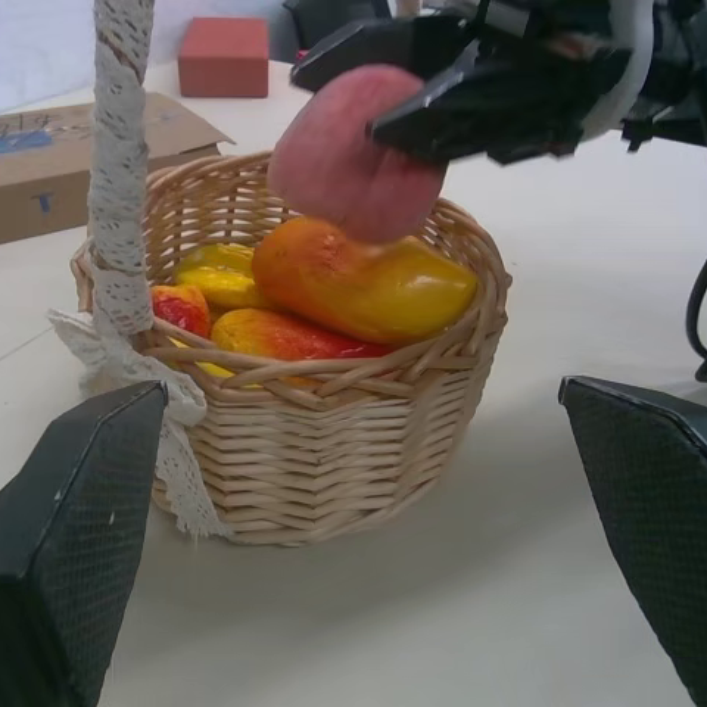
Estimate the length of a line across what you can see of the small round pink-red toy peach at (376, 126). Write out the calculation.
True size: about 5.4 cm
Edge pixels: (332, 223), (403, 71)
Size in pixels = sqrt((403 - 332)^2 + (223 - 71)^2) = 168 px
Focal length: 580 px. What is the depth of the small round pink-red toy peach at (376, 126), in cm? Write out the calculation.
Depth = focal length * true size / size in pixels = 580 * 5.4 / 168 = 18.6 cm
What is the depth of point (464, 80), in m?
0.170
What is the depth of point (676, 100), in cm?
22.8
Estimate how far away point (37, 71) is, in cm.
74.9
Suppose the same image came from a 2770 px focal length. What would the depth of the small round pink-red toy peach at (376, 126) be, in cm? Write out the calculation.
Depth = focal length * true size / size in pixels = 2770 * 5.4 / 168 = 89.0 cm
